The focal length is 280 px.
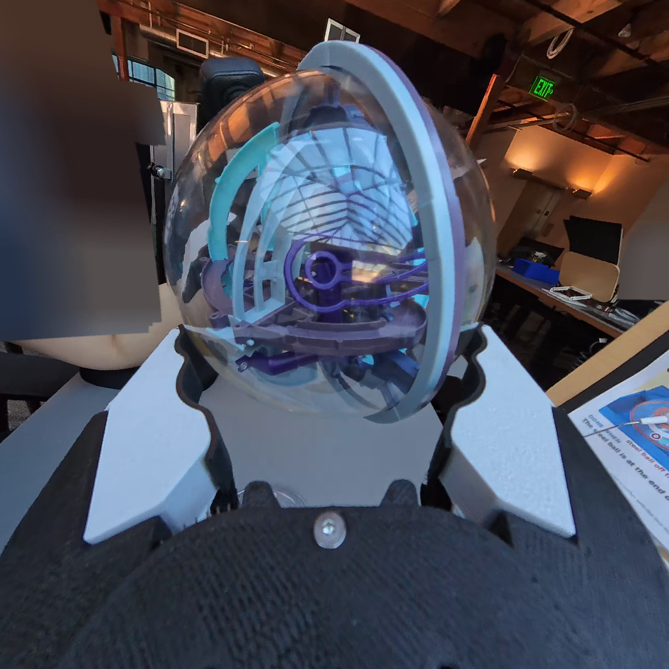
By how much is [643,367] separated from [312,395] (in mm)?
371

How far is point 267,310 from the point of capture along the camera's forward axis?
3.90 inches

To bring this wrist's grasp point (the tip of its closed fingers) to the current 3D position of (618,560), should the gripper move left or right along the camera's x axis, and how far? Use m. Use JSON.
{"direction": "right", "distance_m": 0.052}

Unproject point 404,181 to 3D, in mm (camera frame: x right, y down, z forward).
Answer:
(22, -47, 86)

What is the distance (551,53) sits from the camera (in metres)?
3.57

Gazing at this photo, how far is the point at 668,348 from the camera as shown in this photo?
27.9 cm

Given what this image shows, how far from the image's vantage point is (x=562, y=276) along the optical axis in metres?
1.89

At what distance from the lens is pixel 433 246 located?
0.08m

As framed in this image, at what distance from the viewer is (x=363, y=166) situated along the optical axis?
0.09 meters

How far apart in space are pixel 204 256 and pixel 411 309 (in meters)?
0.08

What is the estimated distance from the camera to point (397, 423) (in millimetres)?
476

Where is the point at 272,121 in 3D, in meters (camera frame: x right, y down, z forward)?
(-0.022, -0.075, 0.099)

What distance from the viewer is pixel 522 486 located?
0.198 feet

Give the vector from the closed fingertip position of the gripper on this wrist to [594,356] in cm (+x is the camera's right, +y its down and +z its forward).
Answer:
(30.9, 3.9, 17.8)

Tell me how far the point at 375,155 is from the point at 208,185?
0.06m

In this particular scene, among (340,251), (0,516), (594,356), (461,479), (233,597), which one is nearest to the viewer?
(233,597)

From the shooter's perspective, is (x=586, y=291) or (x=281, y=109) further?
(x=586, y=291)

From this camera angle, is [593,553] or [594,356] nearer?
[593,553]

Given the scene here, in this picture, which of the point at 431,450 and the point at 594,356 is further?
the point at 431,450

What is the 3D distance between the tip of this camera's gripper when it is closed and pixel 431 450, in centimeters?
38.3

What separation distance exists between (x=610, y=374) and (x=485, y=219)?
334 mm

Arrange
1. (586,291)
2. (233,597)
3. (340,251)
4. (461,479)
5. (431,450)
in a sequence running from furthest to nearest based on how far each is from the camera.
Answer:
1. (586,291)
2. (431,450)
3. (340,251)
4. (461,479)
5. (233,597)

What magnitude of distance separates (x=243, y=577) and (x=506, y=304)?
2.64 metres

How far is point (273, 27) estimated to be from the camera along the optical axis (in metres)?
3.80

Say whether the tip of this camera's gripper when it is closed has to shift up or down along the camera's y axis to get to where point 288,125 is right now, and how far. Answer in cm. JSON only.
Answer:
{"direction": "up", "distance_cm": 5.9}

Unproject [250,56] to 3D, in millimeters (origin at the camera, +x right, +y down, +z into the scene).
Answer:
(-1459, -4831, 4886)

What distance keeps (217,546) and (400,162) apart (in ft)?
0.34
